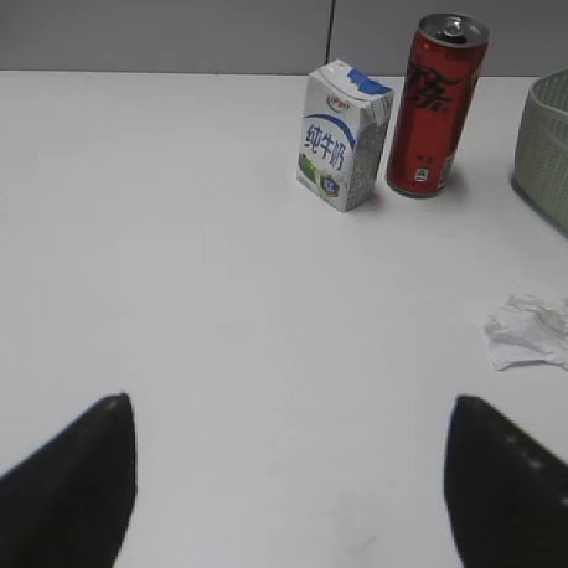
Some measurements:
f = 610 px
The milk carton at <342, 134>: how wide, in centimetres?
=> 6.8cm
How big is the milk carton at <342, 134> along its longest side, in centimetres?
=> 11.1cm
